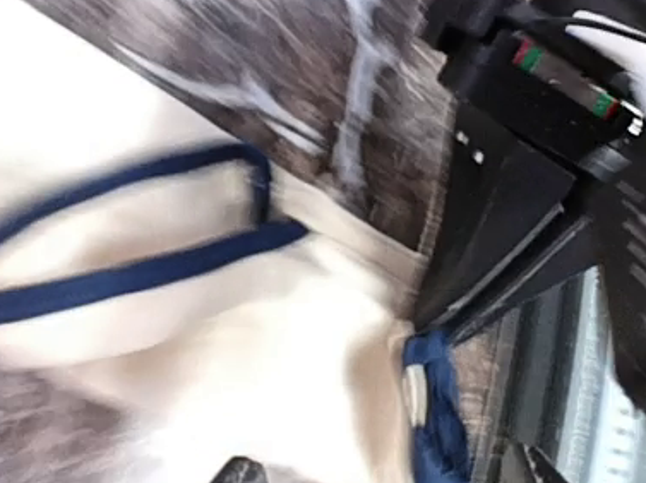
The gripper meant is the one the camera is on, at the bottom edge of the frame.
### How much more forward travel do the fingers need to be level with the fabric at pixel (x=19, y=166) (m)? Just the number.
0.063

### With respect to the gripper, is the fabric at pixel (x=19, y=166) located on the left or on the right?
left

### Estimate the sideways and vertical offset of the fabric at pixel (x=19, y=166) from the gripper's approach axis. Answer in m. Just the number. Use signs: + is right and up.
[-0.097, 0.031]

